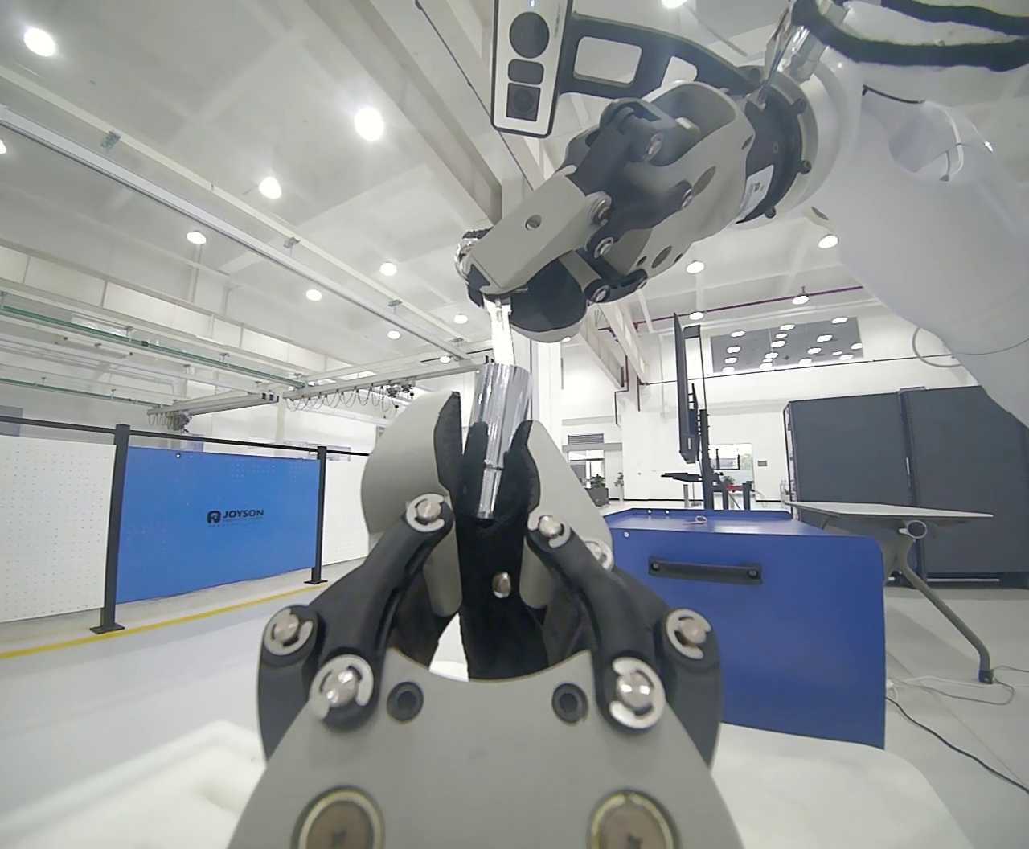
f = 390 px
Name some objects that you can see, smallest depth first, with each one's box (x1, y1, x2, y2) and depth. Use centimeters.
1. blue partition panel: [605, 508, 886, 748]; 45.2 cm
2. grey folding table: [785, 502, 994, 683]; 160.5 cm
3. blue partition panel: [117, 448, 318, 603]; 253.9 cm
4. white pegboard panel: [322, 457, 369, 564]; 362.4 cm

